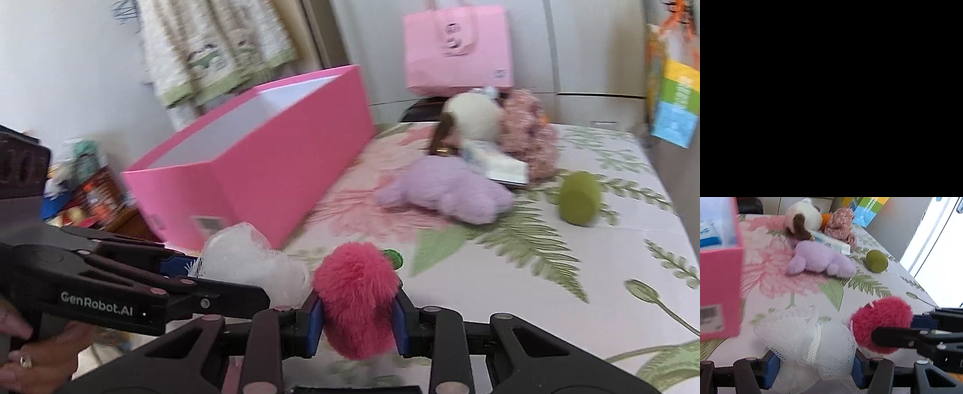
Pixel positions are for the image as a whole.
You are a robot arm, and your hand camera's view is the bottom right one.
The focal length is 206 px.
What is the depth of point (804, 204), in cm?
36.9
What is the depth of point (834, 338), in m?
0.14
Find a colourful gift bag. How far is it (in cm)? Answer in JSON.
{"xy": [867, 201], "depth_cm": 77.6}
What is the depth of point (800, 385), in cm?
13.7
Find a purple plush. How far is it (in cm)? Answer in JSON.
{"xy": [821, 260], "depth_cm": 29.9}
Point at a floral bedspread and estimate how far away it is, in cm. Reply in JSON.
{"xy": [865, 286], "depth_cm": 33.6}
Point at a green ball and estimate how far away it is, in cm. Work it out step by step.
Pixel: (876, 260)
Edge pixels: (866, 254), (886, 269)
Size in pixels = sqrt((886 - 866)**2 + (269 - 254)**2) = 25 px
Actual size ~ 4.7 cm
Distance = focal length * actual size / size in pixels = 206 * 4.7 / 25 = 38.7 cm
